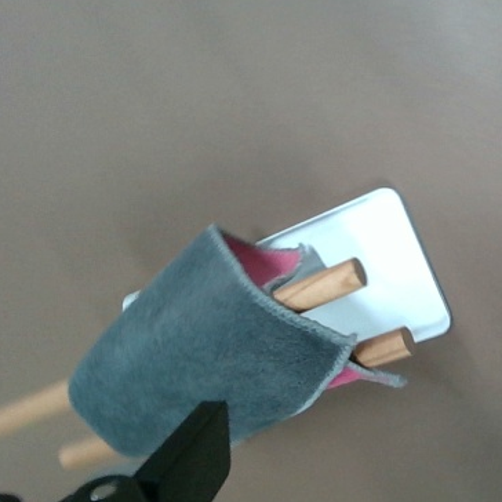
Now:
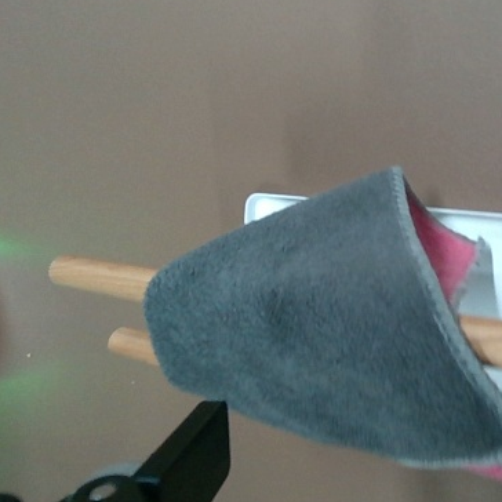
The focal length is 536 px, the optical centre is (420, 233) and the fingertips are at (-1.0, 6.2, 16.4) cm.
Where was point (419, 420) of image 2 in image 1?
[281, 366]
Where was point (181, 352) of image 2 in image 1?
[116, 422]
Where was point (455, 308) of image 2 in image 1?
[269, 289]
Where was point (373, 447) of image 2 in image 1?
[277, 409]
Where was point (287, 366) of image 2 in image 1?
[189, 383]
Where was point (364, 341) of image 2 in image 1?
[222, 336]
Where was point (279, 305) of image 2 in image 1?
[162, 347]
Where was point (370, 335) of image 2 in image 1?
[223, 331]
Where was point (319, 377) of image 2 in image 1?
[212, 379]
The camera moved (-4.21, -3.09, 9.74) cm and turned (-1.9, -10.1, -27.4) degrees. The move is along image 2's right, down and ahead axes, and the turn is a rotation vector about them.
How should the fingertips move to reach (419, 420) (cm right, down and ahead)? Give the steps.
Match in image 1: (281, 366)
Lens distortion: small
Corrected for the turn = (281, 366) rotated by (1.9, 10.1, 27.4) degrees = (336, 290)
Disparity in y = 290 − 420 = -130 px
Pixels from centre = 290 − 233 = 57 px
Depth = (focal length × move down − pixels from centre × move ahead) / disparity = (536 × (-3.09) − 57 × 9.74) / (-130) = (-1656.24 − 555.18) / (-130) = -2211.42 / (-130) = 17.0 cm
Right of the camera = (x − centre x) × depth / focal length = (419 − 420) × 17.0 / 536 = 0.0 cm
Down from the camera = (y − centre y) × depth / focal length = (420 − 233) × 17.0 / 536 = 5.9 cm
From the fingertips = (right, down, depth) − fingertips = (0.0, 5.9, 17.0) − (-1.0, 6.2, 16.4) = (1.0, -0.3, 0.6) cm
Between the fingers? maybe
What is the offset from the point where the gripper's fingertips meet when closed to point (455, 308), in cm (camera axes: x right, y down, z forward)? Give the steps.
Match in image 1: (269, 289)
Lens distortion: small
Corrected for the turn = (269, 289) rotated by (1.9, 10.1, 27.4) degrees = (360, 219)
Disparity in x = 360 − 455 = -95 px
Pixels from centre = 360 − 420 = -60 px
Depth = (focal length × move right − pixels from centre × move ahead) / disparity = (536 × (-4.21) − (-60) × 9.74) / (-95) = (-2256.56 − (-584.4)) / (-95) = -1672.16 / (-95) = 17.6 cm
Right of the camera = (x − centre x) × depth / focal length = (455 − 420) × 17.6 / 536 = 1.1 cm
Down from the camera = (y − centre y) × depth / focal length = (308 − 233) × 17.6 / 536 = 2.5 cm
From the fingertips = (right, down, depth) − fingertips = (1.1, 2.5, 17.6) − (-1.0, 6.2, 16.4) = (2.1, -3.7, 1.2) cm
Between the fingers? no
